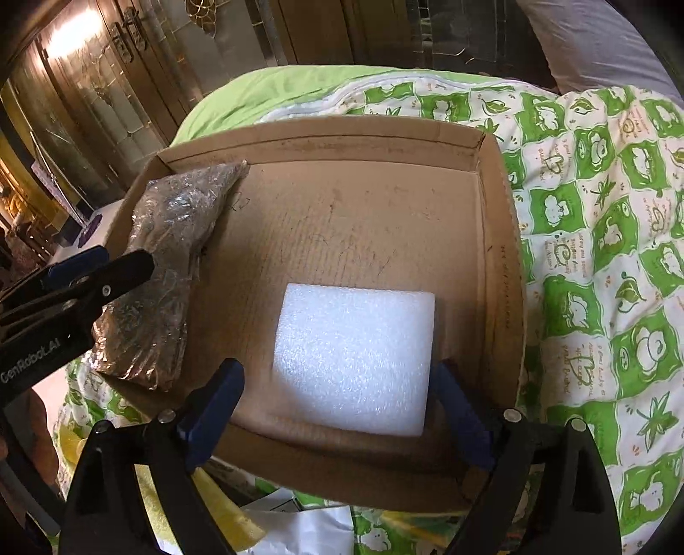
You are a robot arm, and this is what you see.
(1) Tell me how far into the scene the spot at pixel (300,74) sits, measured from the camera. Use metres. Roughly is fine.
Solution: Around 0.21 metres
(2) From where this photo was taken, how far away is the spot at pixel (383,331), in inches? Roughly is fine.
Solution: Around 4 inches
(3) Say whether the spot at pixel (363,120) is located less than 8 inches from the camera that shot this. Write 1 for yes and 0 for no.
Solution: 1
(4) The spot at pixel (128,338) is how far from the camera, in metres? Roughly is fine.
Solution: Around 0.13 metres
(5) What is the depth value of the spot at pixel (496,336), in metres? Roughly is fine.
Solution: Around 0.11 metres
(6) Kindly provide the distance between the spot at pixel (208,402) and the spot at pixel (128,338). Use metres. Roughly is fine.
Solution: Around 0.11 metres
